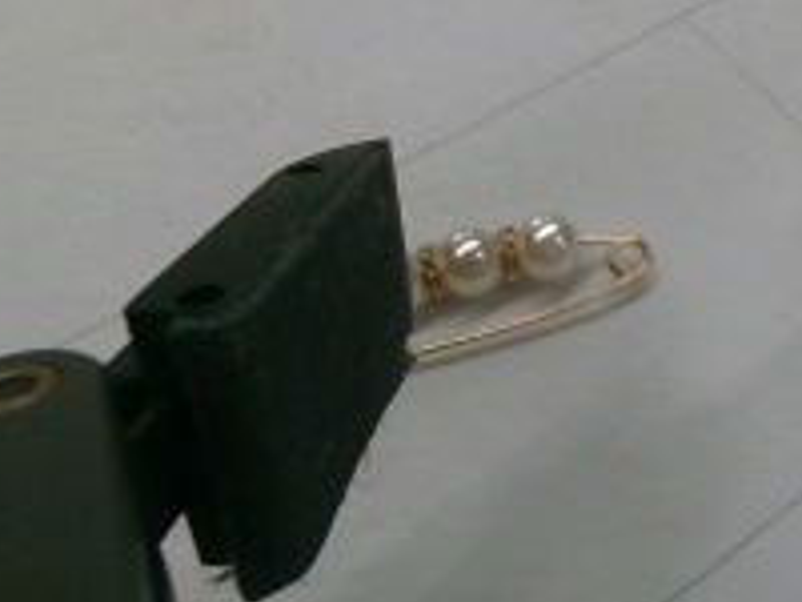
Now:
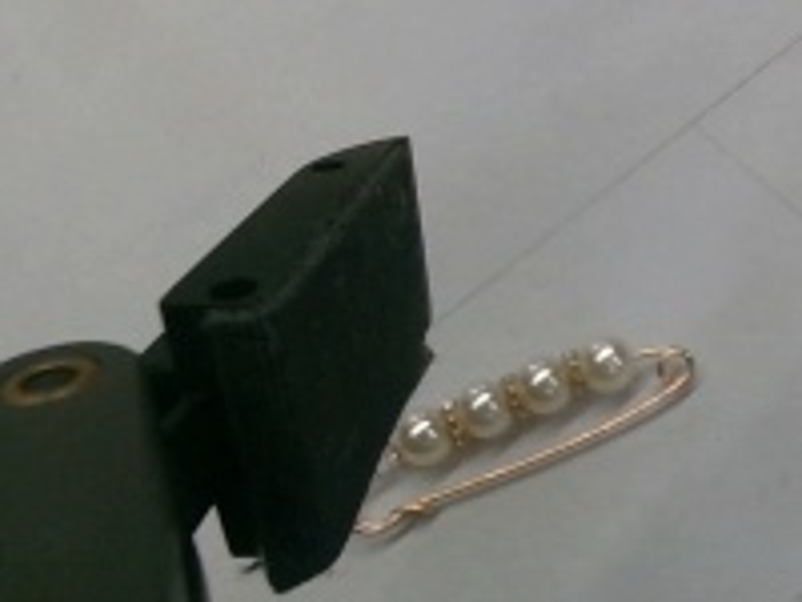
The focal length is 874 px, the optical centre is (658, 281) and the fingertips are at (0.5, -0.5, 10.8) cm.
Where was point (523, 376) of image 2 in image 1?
[446, 246]
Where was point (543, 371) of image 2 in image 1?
[470, 242]
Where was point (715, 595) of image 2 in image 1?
[643, 528]
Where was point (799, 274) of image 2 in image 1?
[787, 181]
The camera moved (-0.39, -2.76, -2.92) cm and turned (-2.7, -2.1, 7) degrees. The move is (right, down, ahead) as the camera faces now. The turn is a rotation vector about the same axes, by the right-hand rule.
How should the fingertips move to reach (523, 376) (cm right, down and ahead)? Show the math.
Match in image 1: (446, 246)
Lens distortion: small
Without the rotation = (446, 246) rotated by (2.7, 2.1, -7) degrees = (474, 229)
Parallax in y = 229 - 376 = -147 px
Pixels from centre = 229 - 281 = -52 px
Depth = (focal length · move down - pixels from centre · move ahead) / parallax = (874 · (-2.76) - (-52) · (-2.92)) / (-147) = (-2412.24 - 151.84) / (-147) = -2564.08 / (-147) = 17.4 cm
Right of the camera = (x - centre x) · depth / focal length = (523 - 658) · 17.4 / 874 = -2.7 cm
Down from the camera = (y - centre y) · depth / focal length = (376 - 281) · 17.4 / 874 = 1.9 cm
Offset = (right, down, depth) - fingertips = (-2.7, 1.9, 17.4) - (0.5, -0.5, 10.8) = (-3.2, 2.4, 6.6) cm
Between the fingers? no
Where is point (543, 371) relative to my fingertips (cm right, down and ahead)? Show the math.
Match in image 1: (470, 242)
Lens distortion: small
Without the rotation = (470, 242) rotated by (2.7, 2.1, -7) degrees = (497, 222)
Parallax in y = 222 - 371 = -149 px
Pixels from centre = 222 - 281 = -59 px
Depth = (focal length · move down - pixels from centre · move ahead) / parallax = (874 · (-2.76) - (-59) · (-2.92)) / (-149) = (-2412.24 - 172.28) / (-149) = -2584.52 / (-149) = 17.3 cm
Right of the camera = (x - centre x) · depth / focal length = (543 - 658) · 17.3 / 874 = -2.3 cm
Down from the camera = (y - centre y) · depth / focal length = (371 - 281) · 17.3 / 874 = 1.8 cm
Offset = (right, down, depth) - fingertips = (-2.3, 1.8, 17.3) - (0.5, -0.5, 10.8) = (-2.8, 2.3, 6.5) cm
Between the fingers? no
